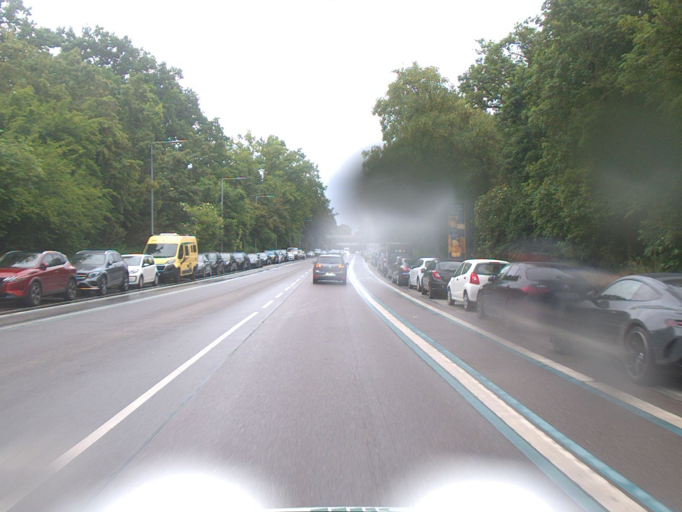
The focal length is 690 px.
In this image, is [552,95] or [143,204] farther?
[143,204]

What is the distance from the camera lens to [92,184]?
3398 centimetres

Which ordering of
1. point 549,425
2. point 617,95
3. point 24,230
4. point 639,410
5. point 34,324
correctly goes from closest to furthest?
point 549,425
point 639,410
point 34,324
point 617,95
point 24,230

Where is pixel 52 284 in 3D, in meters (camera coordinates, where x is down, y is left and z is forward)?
(0.85, 9.13, 21.65)

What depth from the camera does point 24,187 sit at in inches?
933

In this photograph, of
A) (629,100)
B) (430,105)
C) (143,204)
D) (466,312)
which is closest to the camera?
(466,312)

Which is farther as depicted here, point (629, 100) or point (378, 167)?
point (378, 167)

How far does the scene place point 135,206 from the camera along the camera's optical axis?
4311 centimetres

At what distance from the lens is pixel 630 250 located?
2692 centimetres

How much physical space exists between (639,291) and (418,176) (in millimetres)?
32106

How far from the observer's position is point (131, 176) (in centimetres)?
3755

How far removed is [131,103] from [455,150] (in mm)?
20803

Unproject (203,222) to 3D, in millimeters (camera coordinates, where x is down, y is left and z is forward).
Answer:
(-2715, 11775, 58924)

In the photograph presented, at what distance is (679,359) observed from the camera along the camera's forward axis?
831 centimetres

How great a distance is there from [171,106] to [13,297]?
204 ft

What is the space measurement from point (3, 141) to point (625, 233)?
83.1 feet

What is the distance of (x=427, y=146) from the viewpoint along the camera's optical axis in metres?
41.5

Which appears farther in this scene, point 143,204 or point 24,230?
point 143,204

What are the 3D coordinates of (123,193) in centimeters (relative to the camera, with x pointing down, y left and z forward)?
(-329, 1199, 3767)

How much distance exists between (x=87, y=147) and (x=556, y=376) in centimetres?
2922

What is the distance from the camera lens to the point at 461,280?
21136 mm

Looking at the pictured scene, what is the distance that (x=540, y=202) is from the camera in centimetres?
2993

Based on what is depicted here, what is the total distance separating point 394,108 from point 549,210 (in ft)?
59.3
